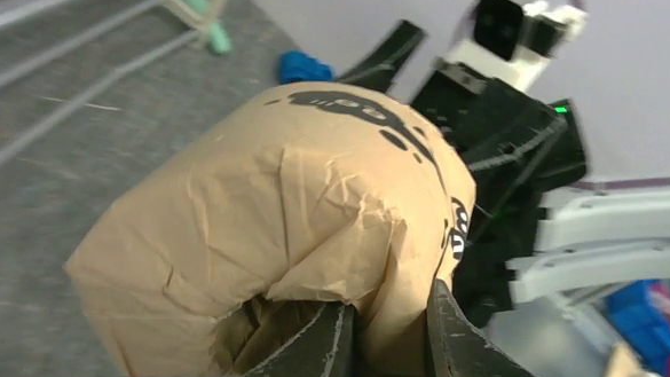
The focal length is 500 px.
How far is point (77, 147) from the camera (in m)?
0.46
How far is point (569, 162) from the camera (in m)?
0.40
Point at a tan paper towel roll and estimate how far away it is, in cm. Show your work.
Location: (273, 202)
Endpoints: (128, 190), (428, 296)
Size in the image = √((428 − 128)² + (296 − 190)²) = 318 px
Actual size ≈ 7.4 cm
Distance = focal length × actual size ÷ size in the image = 500 × 7.4 ÷ 318 = 11.6 cm
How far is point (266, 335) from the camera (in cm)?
13.5
